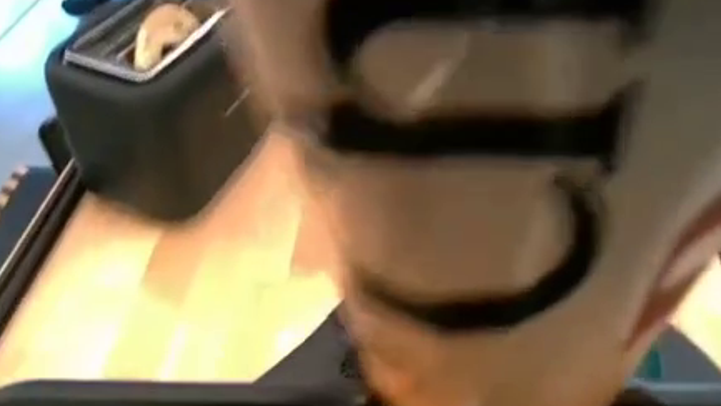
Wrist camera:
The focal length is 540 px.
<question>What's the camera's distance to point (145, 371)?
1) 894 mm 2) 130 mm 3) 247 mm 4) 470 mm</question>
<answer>4)</answer>
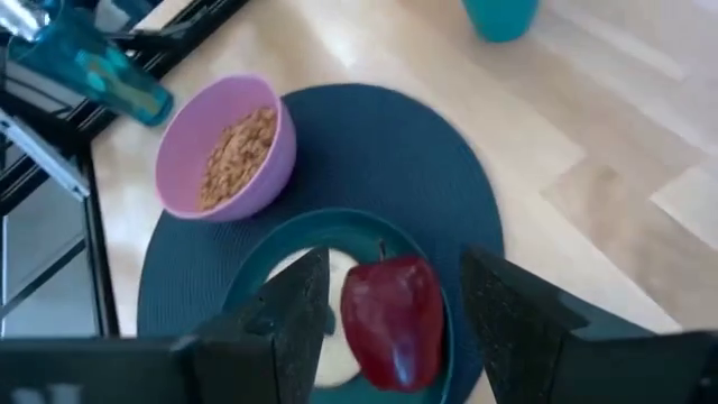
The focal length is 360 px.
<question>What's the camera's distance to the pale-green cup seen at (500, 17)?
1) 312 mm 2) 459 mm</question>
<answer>1)</answer>
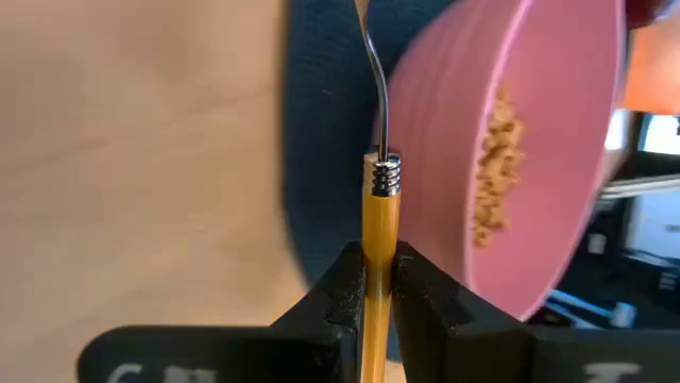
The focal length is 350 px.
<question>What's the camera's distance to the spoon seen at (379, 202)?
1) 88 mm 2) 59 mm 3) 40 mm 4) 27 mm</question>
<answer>1)</answer>
